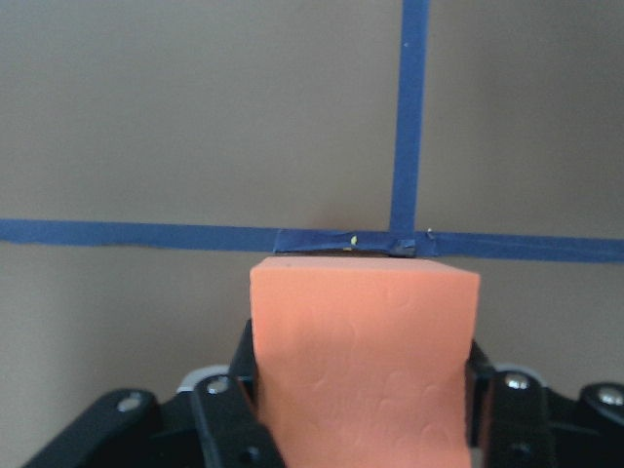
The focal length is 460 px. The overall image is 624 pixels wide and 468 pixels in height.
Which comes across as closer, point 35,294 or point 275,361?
point 275,361

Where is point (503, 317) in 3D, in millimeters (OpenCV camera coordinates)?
(74, 34, 183)

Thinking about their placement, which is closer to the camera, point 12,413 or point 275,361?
point 275,361

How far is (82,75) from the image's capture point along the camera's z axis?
0.597ft

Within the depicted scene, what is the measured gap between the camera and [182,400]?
10.5 centimetres

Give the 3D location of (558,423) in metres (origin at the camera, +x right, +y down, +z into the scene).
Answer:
(0.050, 0.041, 0.096)

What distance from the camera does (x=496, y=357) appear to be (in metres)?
0.184

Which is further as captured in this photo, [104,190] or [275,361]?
[104,190]

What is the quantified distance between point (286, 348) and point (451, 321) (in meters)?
0.044

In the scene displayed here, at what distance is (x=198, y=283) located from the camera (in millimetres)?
183

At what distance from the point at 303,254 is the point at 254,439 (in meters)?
0.104

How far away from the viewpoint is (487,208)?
0.599 ft

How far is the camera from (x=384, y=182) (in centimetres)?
18.3

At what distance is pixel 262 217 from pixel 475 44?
0.110 m

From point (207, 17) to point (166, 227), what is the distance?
0.086 m

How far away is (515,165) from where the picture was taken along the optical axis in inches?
7.18

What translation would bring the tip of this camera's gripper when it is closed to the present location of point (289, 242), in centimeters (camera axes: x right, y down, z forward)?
(-2.4, -3.5, 2.4)

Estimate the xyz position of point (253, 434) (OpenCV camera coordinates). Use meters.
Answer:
(-0.012, 0.037, 0.084)

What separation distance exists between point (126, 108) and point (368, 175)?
0.329 ft

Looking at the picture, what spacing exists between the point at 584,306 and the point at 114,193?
0.194m

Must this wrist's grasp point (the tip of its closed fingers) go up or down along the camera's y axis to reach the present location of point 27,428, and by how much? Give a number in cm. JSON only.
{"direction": "down", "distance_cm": 4.1}

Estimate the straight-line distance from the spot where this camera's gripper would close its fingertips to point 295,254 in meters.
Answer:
0.043

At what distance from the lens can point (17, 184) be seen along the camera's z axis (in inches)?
7.19

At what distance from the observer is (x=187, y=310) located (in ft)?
0.602

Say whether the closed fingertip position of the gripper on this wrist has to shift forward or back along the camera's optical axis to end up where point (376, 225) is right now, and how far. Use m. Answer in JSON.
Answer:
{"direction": "forward", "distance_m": 0.024}
